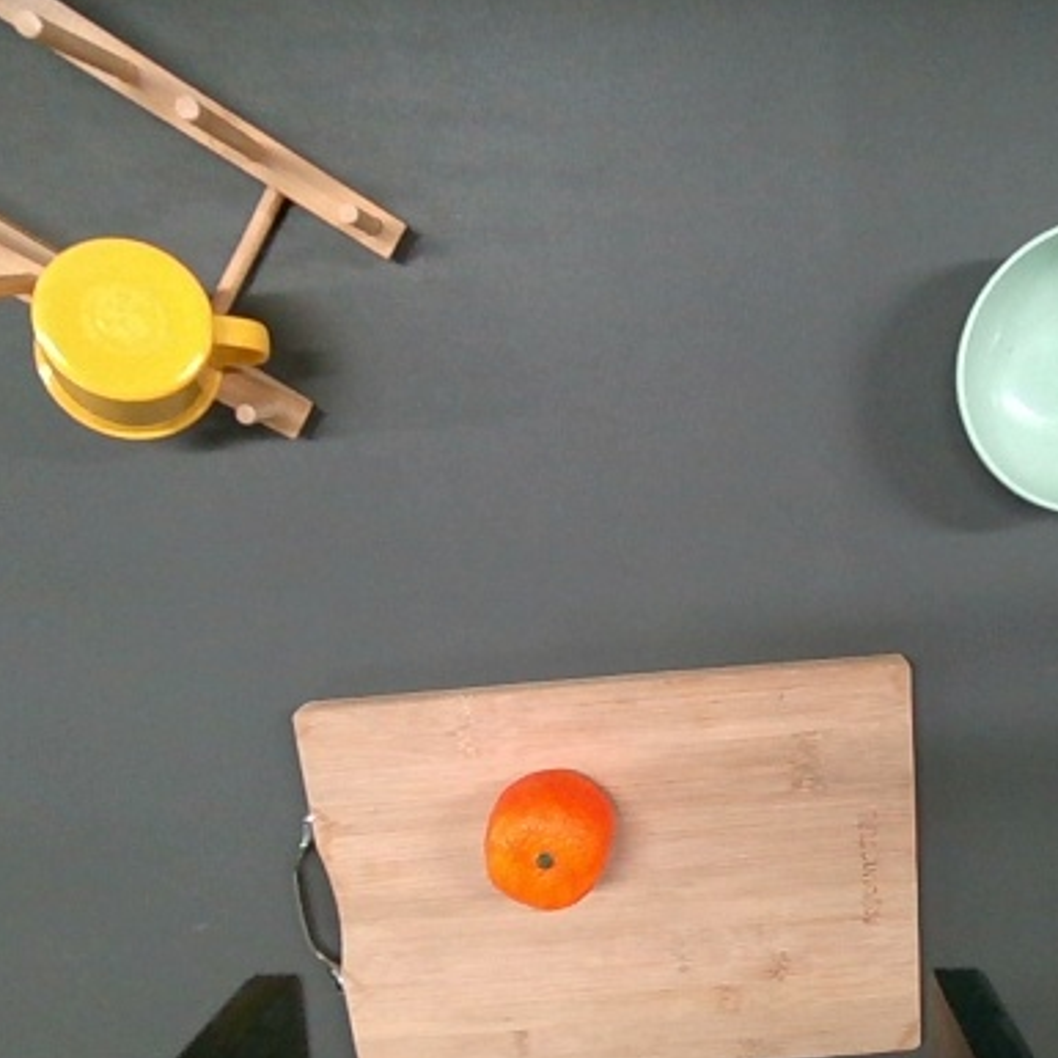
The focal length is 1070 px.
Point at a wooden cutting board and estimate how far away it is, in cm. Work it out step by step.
Pixel: (746, 930)
Endpoints: (336, 897), (914, 851)
Span in the image = sqrt((914 - 336)^2 + (897 - 851)^2) = 580 px
Actual span: about 32.4 cm
Depth = focal length * actual span / span in the image = 1070 * 32.4 / 580 = 59.8 cm
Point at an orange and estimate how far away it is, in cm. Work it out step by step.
Pixel: (550, 831)
Endpoints: (532, 904), (565, 770)
Span in the image = sqrt((565 - 532)^2 + (904 - 770)^2) = 138 px
Actual span: about 7.0 cm
Depth = focal length * actual span / span in the image = 1070 * 7.0 / 138 = 54.3 cm
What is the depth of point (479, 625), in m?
0.570
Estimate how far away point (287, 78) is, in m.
0.503
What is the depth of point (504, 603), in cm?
56.7
